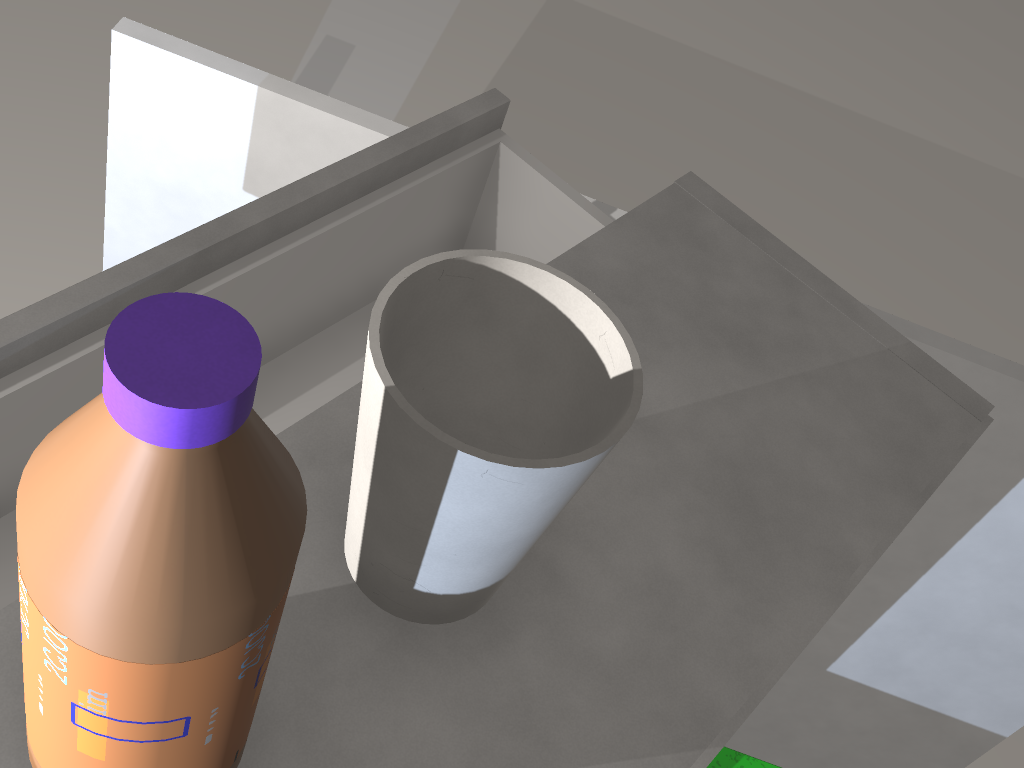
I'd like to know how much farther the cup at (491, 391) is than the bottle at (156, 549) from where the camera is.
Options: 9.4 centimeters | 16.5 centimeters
16.5 centimeters
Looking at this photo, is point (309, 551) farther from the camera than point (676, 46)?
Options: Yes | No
No
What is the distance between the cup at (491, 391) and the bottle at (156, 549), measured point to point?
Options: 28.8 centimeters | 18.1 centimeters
18.1 centimeters
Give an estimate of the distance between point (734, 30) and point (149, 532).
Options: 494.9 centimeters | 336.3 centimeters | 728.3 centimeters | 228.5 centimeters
336.3 centimeters
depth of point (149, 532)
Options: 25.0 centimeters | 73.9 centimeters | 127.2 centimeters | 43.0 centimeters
25.0 centimeters
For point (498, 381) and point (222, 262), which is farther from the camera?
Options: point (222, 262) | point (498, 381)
point (222, 262)
